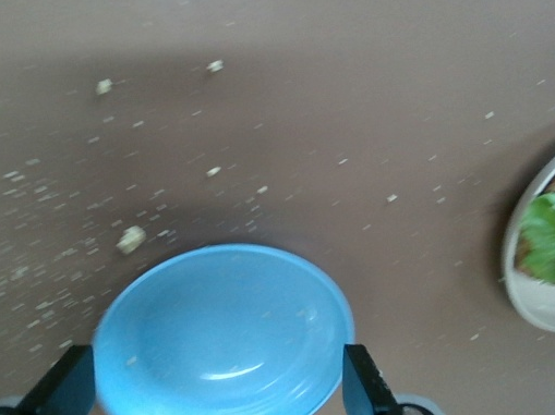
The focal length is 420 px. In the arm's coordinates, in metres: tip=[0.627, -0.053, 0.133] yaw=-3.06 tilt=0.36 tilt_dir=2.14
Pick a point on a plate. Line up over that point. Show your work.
Plate: pixel (217, 350)
Spot straight below the gripper: (195, 203)
Offset right in the picture ≈ 0.009 m
Offset up in the picture ≈ -0.126 m
Picture right, in the arm's axes = (cos(yaw), sin(yaw)) = (cos(-3.06), sin(-3.06)) = (-0.997, -0.082)
Picture up, in the arm's axes = (-sin(yaw), cos(yaw)) = (0.082, -0.997)
Move = offset right × picture right + offset up × picture up = 0.009 × (-0.997, -0.082) + (-0.126) × (0.082, -0.997) = (-0.019, 0.125) m
Goal = tip + move = (0.627, -0.053) + (-0.019, 0.125) = (0.608, 0.072) m
Length of the move = √((-0.019)² + 0.125²) = 0.126 m
Lined up before the move (within 0.02 m)? 0.126 ≥ 0.02, so no
